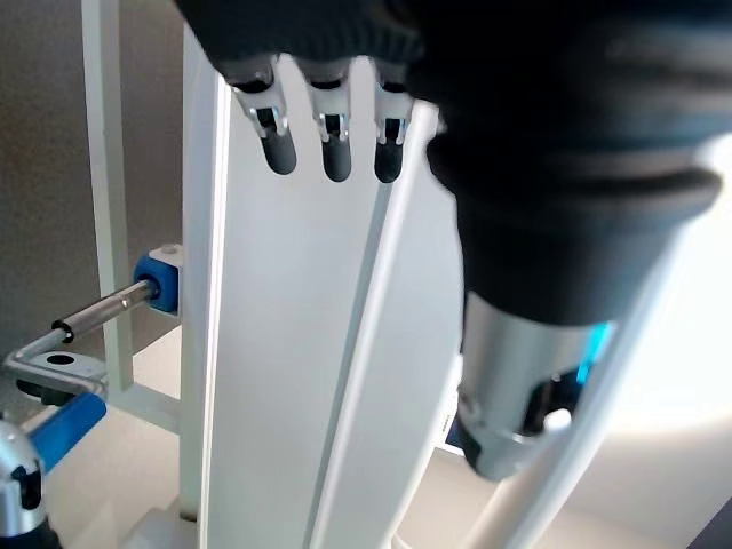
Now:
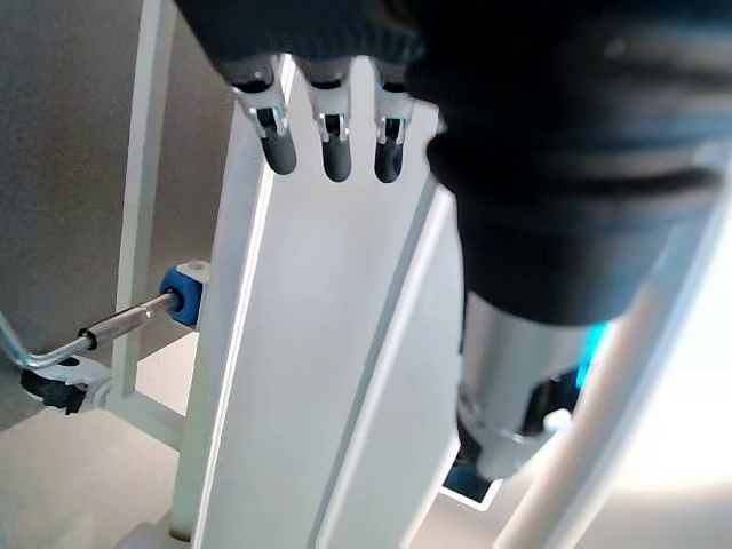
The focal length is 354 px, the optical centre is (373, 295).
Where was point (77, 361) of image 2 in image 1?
[71, 359]
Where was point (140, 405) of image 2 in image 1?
[139, 396]
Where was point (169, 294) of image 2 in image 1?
[144, 281]
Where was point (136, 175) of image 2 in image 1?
[100, 162]
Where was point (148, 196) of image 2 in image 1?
[116, 183]
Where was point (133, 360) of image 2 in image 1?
[126, 352]
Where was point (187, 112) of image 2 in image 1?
[148, 91]
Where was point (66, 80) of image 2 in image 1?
[16, 69]
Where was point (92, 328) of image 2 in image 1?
[66, 320]
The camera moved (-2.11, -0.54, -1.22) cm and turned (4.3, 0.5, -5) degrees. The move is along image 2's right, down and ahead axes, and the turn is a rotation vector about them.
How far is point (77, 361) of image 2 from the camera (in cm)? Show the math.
In image 1: (71, 359)
Lens distortion: small
Corrected for the turn = (71, 359) rotated by (-4.3, -0.5, 5) degrees = (56, 360)
Shift in x = 56 - 77 = -21 px
Pixels from centre = 56 - 373 = -317 px
Depth = (focal length * move right - pixels from centre * move ahead) / shift = (354 * (-2.11) - (-317) * (-1.22)) / (-21) = (-746.94 - 386.74) / (-21) = -1133.68 / (-21) = 54.0 cm
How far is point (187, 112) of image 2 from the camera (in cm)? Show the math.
In image 1: (148, 91)
Lens distortion: small
Corrected for the turn = (148, 91) rotated by (-4.3, -0.5, 5) degrees = (170, 106)
Shift in x = 170 - 187 = -17 px
Pixels from centre = 170 - 373 = -203 px
Depth = (focal length * move right - pixels from centre * move ahead) / shift = (354 * (-2.11) - (-203) * (-1.22)) / (-17) = (-746.94 - 247.66) / (-17) = -994.6 / (-17) = 58.5 cm
